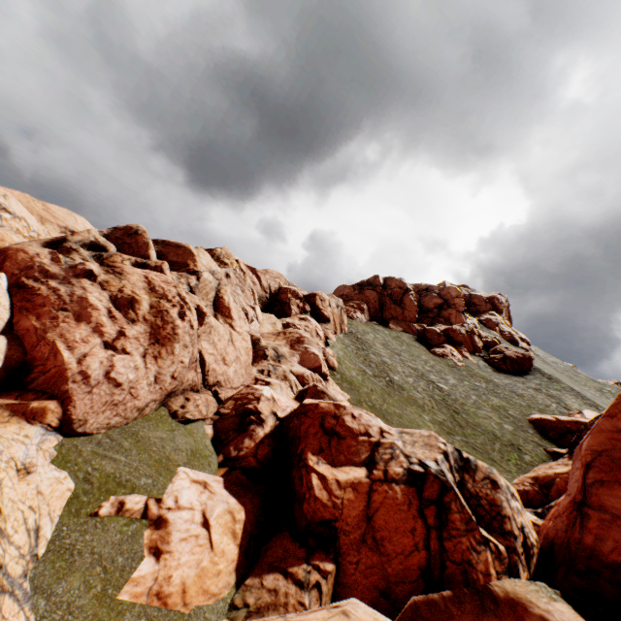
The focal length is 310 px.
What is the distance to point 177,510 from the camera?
9211mm

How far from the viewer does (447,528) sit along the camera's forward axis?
35.2ft

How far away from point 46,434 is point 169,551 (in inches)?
195

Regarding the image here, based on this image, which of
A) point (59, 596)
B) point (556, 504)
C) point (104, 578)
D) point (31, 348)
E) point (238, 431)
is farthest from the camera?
point (556, 504)

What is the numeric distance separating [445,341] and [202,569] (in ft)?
187

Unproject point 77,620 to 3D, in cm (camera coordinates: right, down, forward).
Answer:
(-490, 651, 652)

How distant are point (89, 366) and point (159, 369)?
249cm

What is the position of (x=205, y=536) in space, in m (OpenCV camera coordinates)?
(-3.05, 6.54, 9.00)

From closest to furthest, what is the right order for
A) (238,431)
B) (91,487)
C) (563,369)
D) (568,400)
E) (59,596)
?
(59,596), (91,487), (238,431), (568,400), (563,369)

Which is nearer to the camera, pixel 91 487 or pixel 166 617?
pixel 166 617

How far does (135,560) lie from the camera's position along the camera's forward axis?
7898 mm

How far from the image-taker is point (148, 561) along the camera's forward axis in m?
7.99

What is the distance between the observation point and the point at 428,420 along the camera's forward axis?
105 feet

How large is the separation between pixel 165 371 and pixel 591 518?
17.3 m

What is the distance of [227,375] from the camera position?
17.5 meters

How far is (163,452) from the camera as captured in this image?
35.3ft

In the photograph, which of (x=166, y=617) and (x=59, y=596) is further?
(x=166, y=617)

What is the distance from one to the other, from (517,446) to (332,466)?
28.5 meters

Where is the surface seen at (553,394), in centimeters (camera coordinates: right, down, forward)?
(3594, 1241, 4591)

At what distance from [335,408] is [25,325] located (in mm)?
11872

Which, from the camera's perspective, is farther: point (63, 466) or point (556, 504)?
point (556, 504)

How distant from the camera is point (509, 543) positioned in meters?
11.3

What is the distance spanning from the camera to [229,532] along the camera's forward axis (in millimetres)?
9719
